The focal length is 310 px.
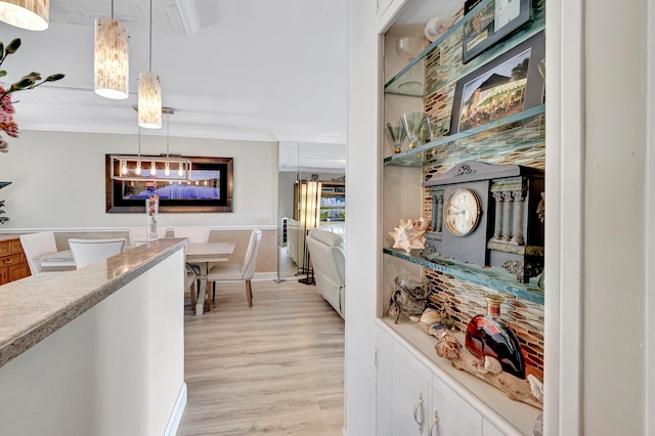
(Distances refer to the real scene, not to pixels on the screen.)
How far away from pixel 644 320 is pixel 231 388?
232cm

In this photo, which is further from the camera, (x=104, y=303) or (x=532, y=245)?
(x=104, y=303)

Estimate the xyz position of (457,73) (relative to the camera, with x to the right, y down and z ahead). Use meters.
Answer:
(0.46, -0.52, 1.12)

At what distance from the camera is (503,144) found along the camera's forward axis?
0.93 meters

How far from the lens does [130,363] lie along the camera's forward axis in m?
1.16

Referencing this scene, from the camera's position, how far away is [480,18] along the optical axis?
88 cm

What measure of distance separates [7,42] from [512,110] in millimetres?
3610

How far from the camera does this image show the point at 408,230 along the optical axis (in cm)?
118

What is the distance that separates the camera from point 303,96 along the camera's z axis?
3512mm

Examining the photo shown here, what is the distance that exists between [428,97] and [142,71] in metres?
2.74

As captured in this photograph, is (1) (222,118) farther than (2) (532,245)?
Yes

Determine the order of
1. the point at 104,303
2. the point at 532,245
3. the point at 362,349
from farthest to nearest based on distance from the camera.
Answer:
1. the point at 362,349
2. the point at 104,303
3. the point at 532,245

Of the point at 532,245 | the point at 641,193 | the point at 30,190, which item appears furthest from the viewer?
the point at 30,190

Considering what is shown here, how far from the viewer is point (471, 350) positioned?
3.00 ft

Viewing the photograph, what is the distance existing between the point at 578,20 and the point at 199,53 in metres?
2.69

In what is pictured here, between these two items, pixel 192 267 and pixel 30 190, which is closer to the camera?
pixel 192 267

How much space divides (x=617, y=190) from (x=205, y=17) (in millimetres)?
2358

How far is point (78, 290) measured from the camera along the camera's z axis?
2.71 ft

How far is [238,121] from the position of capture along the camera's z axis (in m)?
4.44

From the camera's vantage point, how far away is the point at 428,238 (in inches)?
45.0

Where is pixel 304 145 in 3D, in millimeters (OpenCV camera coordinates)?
(-408, -1277, 5555)

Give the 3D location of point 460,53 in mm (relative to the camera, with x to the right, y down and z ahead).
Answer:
(464, -575, 1098)

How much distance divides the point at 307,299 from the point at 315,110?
8.24ft
